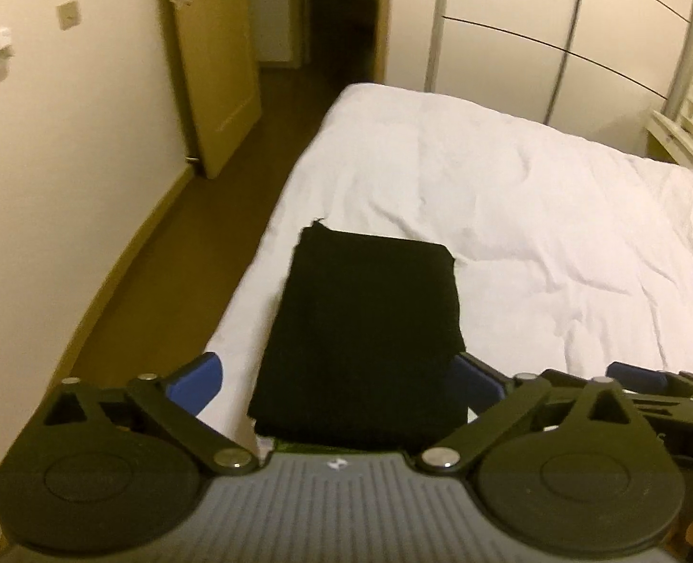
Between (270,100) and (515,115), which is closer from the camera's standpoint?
(515,115)

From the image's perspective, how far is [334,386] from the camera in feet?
0.960

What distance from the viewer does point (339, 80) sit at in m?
2.268

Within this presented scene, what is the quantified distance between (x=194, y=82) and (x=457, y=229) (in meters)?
1.199

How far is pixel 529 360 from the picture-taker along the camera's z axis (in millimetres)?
477

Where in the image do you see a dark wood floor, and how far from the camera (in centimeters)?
[168,262], 121.7 centimeters

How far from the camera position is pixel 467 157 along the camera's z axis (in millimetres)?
790

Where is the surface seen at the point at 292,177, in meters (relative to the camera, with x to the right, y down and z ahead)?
(-0.108, -0.208, 0.693)

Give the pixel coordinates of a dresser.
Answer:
(682,133)

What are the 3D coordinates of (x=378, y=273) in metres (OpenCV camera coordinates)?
(0.035, -0.009, 0.388)

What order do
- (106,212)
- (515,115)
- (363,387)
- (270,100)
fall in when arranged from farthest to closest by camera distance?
1. (270,100)
2. (515,115)
3. (106,212)
4. (363,387)

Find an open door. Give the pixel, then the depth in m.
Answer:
(215, 71), 1.283 m

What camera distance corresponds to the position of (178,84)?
119.4 centimetres

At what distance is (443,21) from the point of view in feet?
4.589

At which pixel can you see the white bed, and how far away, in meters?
(535, 214), 0.666 meters

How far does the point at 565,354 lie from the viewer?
48.6 centimetres

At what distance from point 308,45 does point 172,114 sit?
1.658 meters

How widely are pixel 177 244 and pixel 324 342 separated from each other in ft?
3.799

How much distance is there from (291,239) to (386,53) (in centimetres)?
151.9

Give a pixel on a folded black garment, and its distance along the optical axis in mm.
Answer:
(368,328), 339 mm

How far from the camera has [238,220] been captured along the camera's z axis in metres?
1.352

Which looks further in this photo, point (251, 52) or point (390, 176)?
point (251, 52)
